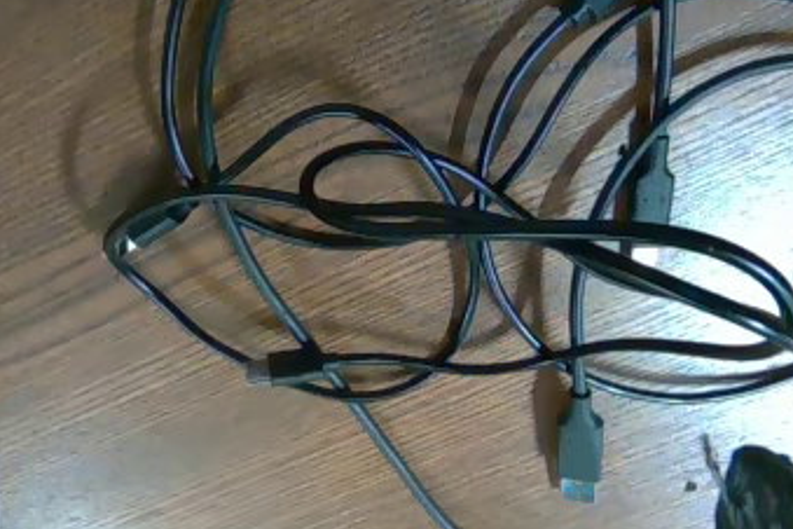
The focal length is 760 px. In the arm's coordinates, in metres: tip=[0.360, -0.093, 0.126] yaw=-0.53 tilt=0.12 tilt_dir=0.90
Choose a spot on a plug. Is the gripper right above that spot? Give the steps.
Plug: at (581, 443)
Going straight down, the gripper lands at: (357, 175)
Error right in the picture ≈ 0.072 m
Error up in the picture ≈ -0.087 m
Picture right, in the arm's axes = (cos(yaw), sin(yaw)) = (cos(-0.53), sin(-0.53)) = (0.863, -0.506)
Picture up, in the arm's axes = (-sin(yaw), cos(yaw)) = (0.506, 0.863)
Move = error right × picture right + error up × picture up = 0.072 × (0.863, -0.506) + (-0.087) × (0.506, 0.863) = (0.018, -0.112) m
New position = tip + move = (0.360, -0.093) + (0.018, -0.112) = (0.378, -0.205) m
Distance to move = √(0.018² + (-0.112)²) = 0.113 m
Lined up (within 0.02 m)? 0.113 ≥ 0.02, so no
